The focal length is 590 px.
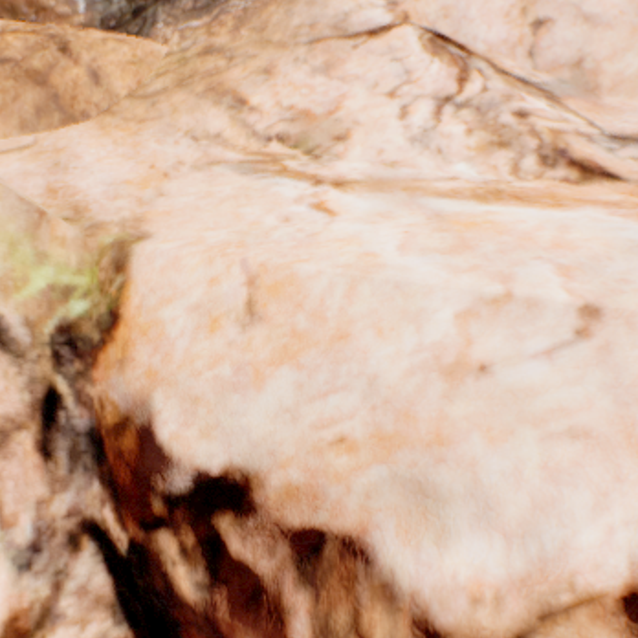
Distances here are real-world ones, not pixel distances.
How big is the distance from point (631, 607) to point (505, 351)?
147 cm

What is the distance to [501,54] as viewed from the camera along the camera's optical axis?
7.49 meters

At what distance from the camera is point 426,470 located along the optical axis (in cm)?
369

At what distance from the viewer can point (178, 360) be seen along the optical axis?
463 cm

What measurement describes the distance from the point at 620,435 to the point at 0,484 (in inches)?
174

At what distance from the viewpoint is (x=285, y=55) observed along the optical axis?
7836 mm

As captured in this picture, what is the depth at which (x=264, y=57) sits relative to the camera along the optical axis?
7924 millimetres

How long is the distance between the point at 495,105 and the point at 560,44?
5.67ft

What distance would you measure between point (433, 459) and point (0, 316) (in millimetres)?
3755

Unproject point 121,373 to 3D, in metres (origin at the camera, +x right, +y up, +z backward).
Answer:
(-1.71, -0.47, -4.84)

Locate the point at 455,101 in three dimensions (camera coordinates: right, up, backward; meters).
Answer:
(1.35, 2.23, -6.58)

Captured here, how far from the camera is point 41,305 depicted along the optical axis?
501 cm

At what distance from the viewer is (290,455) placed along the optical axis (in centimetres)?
404

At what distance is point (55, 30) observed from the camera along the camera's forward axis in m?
8.49

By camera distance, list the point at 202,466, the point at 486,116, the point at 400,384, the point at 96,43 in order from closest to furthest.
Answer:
the point at 400,384
the point at 202,466
the point at 486,116
the point at 96,43

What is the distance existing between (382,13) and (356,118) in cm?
196

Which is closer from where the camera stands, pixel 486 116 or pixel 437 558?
pixel 437 558

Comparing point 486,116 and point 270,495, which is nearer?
point 270,495

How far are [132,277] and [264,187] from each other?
171cm

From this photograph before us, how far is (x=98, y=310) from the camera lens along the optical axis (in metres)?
5.18

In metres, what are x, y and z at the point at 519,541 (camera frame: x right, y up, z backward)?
(1.03, -1.19, -3.21)

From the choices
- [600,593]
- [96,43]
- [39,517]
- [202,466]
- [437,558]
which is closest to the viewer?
[600,593]

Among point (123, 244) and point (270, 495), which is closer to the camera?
point (270, 495)
